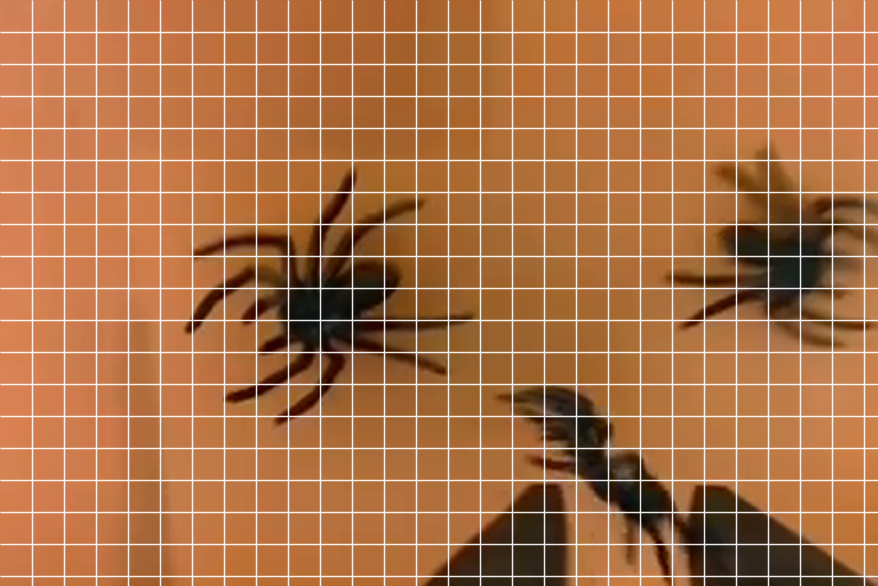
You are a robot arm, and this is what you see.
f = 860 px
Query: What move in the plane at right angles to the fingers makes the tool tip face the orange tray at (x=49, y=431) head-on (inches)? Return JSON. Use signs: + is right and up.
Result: {"right_in": -3.1, "up_in": 0.4}
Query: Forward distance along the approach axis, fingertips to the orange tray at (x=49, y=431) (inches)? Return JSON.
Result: {"value_in": 0.4}
